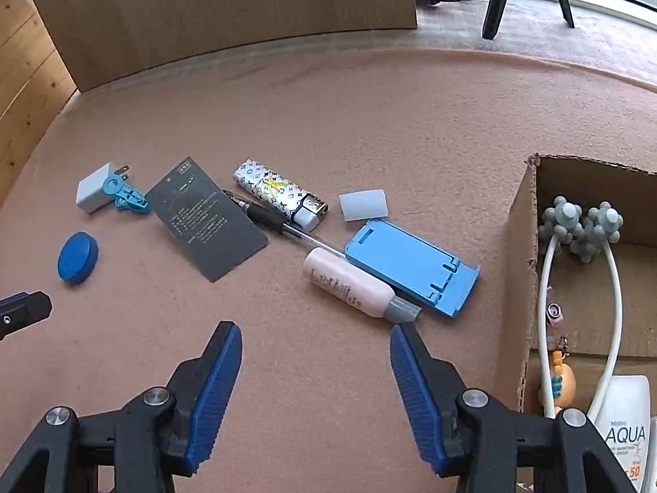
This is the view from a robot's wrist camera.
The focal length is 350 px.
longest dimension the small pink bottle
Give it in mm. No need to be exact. 70 mm
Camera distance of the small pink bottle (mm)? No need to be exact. 197 mm
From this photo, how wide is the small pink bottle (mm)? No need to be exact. 20 mm
